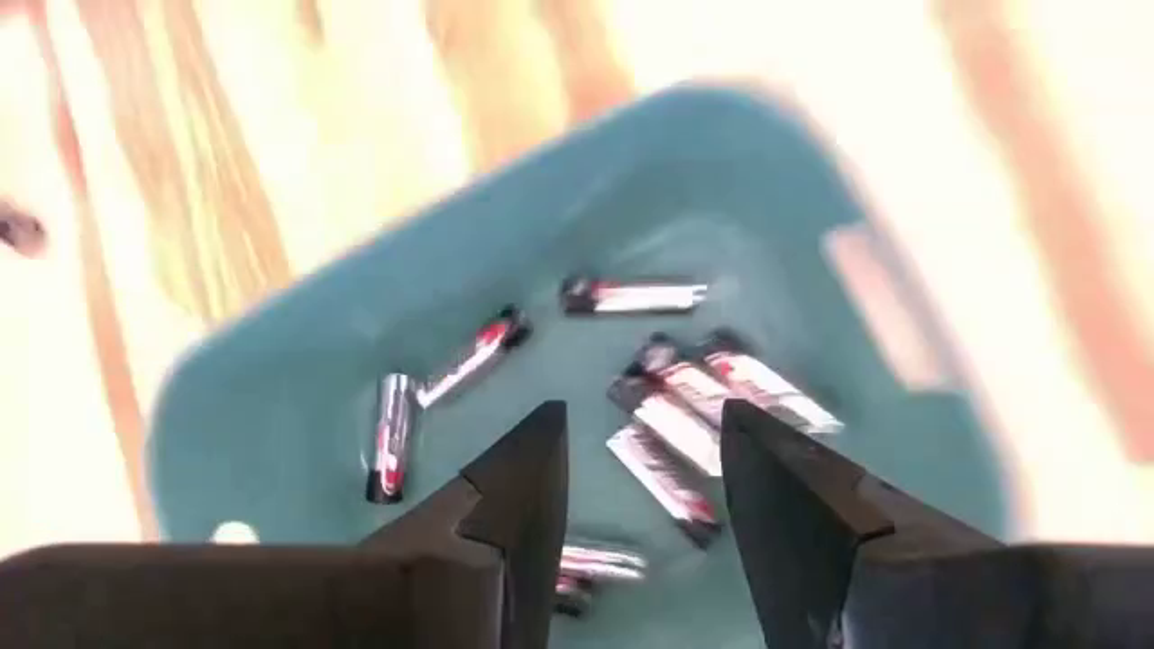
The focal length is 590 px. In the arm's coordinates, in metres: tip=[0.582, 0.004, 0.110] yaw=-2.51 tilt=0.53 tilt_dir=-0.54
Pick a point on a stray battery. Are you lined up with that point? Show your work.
Stray battery: at (507, 330)
Where the gripper would land: (675, 419)
Error right in the image ≈ -0.060 m
Error up in the image ≈ 0.031 m
Image right, in the arm's axes = (cos(yaw), sin(yaw)) = (cos(-2.51), sin(-2.51)) = (-0.807, -0.590)
Image up, in the arm's axes = (-sin(yaw), cos(yaw)) = (0.590, -0.807)
Move = error right × image right + error up × image up = -0.060 × (-0.807, -0.590) + 0.031 × (0.590, -0.807) = (0.067, 0.010) m
New position = tip + move = (0.582, 0.004) + (0.067, 0.010) = (0.649, 0.014) m
Length of the move = √(0.067² + 0.010²) = 0.068 m
Lined up (within 0.02 m)? 0.068 ≥ 0.02, so no
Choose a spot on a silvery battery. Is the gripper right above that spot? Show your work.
Silvery battery: at (747, 375)
Where the gripper would land: (675, 419)
Error right in the image ≈ 0.023 m
Error up in the image ≈ 0.015 m
Image right, in the arm's axes = (cos(yaw), sin(yaw)) = (cos(-2.51), sin(-2.51)) = (-0.807, -0.590)
Image up, in the arm's axes = (-sin(yaw), cos(yaw)) = (0.590, -0.807)
Move = error right × image right + error up × image up = 0.023 × (-0.807, -0.590) + 0.015 × (0.590, -0.807) = (-0.010, -0.026) m
New position = tip + move = (0.582, 0.004) + (-0.010, -0.026) = (0.572, -0.022) m
Length of the move = √((-0.010)² + (-0.026)²) = 0.028 m
Lined up (within 0.02 m)? 0.028 ≥ 0.02, so no
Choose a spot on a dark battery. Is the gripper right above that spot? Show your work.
Dark battery: at (399, 388)
Where the gripper would land: (675, 419)
Error right in the image ≈ -0.102 m
Error up in the image ≈ 0.011 m
Image right, in the arm's axes = (cos(yaw), sin(yaw)) = (cos(-2.51), sin(-2.51)) = (-0.807, -0.590)
Image up, in the arm's axes = (-sin(yaw), cos(yaw)) = (0.590, -0.807)
Move = error right × image right + error up × image up = -0.102 × (-0.807, -0.590) + 0.011 × (0.590, -0.807) = (0.089, 0.051) m
New position = tip + move = (0.582, 0.004) + (0.089, 0.051) = (0.671, 0.055) m
Length of the move = √(0.089² + 0.051²) = 0.103 m
Lined up (within 0.02 m)? 0.103 ≥ 0.02, so no
